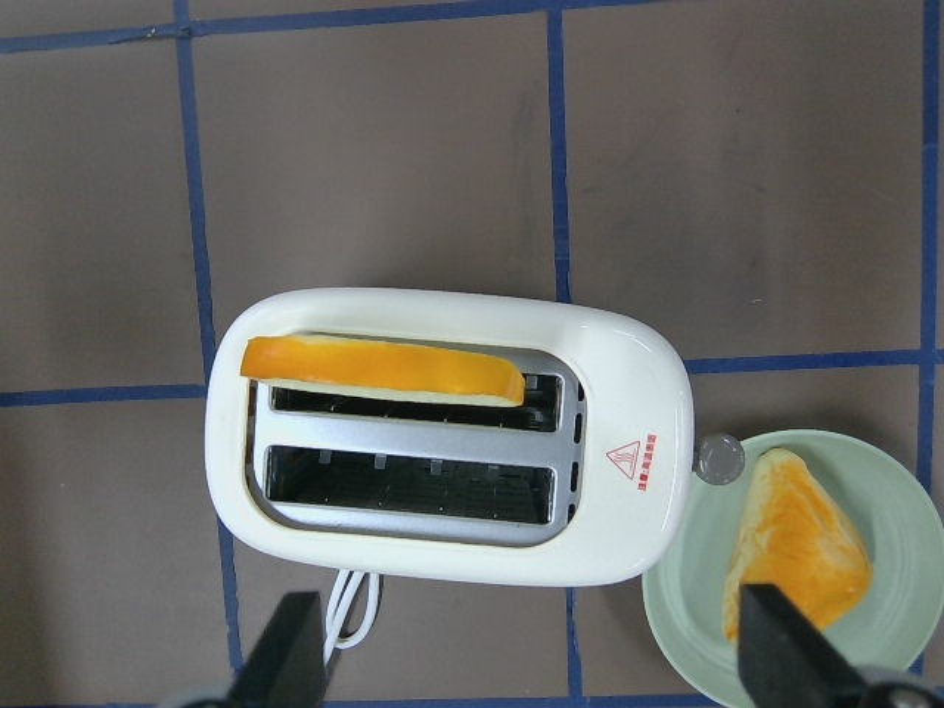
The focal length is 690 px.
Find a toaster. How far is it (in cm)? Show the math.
Location: (558, 487)
Opposite edges: (207, 415), (692, 456)
Apparent span = sqrt((692 - 207)**2 + (456 - 415)**2) = 487 px
Physical span ~ 21.9 cm
Depth = focal length * physical span / apparent span = 690 * 21.9 / 487 = 31.0 cm
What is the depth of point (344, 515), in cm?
31.5
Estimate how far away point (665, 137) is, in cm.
44.7
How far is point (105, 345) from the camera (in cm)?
47.9
